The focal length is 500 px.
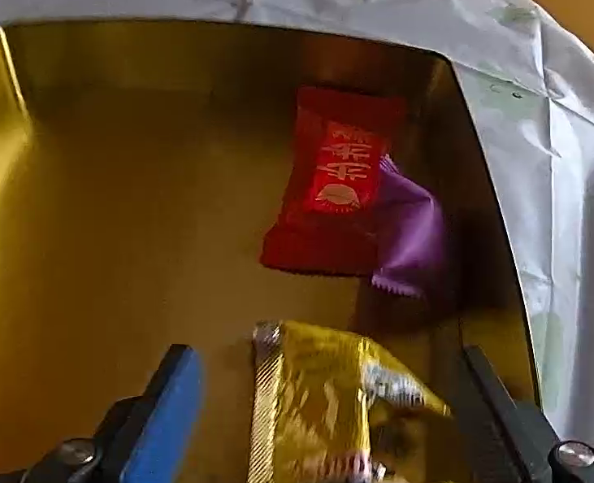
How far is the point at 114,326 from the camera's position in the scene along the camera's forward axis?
20.7cm

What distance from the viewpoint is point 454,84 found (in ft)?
0.803

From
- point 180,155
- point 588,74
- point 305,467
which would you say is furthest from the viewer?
point 588,74

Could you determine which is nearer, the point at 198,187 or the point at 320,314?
the point at 320,314

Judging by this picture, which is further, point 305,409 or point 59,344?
point 59,344

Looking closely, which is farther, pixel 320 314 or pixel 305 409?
pixel 320 314

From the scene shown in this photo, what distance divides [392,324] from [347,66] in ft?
0.490

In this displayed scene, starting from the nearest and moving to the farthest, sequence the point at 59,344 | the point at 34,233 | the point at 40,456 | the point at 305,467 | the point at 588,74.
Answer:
the point at 305,467
the point at 40,456
the point at 59,344
the point at 34,233
the point at 588,74

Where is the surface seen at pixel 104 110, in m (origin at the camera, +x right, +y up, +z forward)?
(-0.117, 0.078, 0.279)

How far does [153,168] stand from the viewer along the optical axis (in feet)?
0.845

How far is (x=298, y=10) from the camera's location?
14.04 inches

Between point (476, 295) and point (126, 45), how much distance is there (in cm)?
23.4

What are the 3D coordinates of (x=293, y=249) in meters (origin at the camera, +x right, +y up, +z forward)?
(-0.002, -0.004, 0.230)

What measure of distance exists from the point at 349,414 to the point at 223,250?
0.108 meters

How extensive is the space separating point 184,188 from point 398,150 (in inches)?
4.70

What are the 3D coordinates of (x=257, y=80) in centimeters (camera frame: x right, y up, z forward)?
(-2.4, 9.5, 28.6)

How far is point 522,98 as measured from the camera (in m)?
0.328

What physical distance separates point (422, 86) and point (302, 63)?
7.1cm

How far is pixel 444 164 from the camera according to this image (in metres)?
0.248

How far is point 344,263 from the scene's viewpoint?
0.230 meters

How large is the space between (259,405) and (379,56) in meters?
0.197

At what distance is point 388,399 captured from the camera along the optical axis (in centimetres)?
16.0

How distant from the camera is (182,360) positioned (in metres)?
0.103
